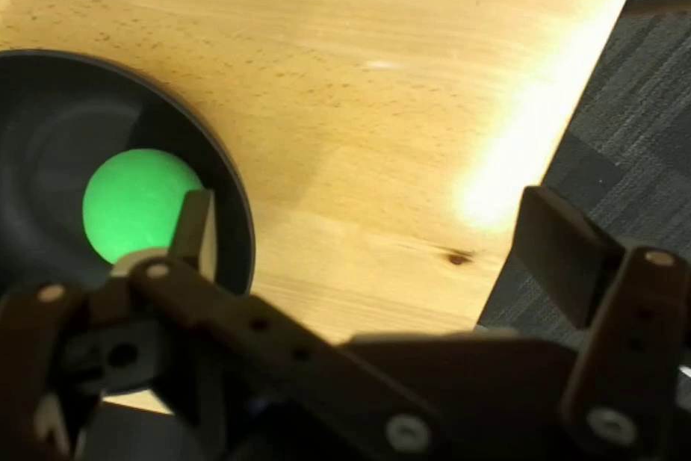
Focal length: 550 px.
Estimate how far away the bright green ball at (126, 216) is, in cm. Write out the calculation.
Actual size ≈ 6.0 cm
Edge pixels: (102, 257), (165, 151)
Size in the image = √((165 - 102)² + (257 - 151)²) = 123 px
Depth = focal length · actual size / size in the image = 550 · 6.0 / 123 = 26.8 cm
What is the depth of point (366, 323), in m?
0.34
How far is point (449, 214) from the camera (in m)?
0.31
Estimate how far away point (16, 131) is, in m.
0.30
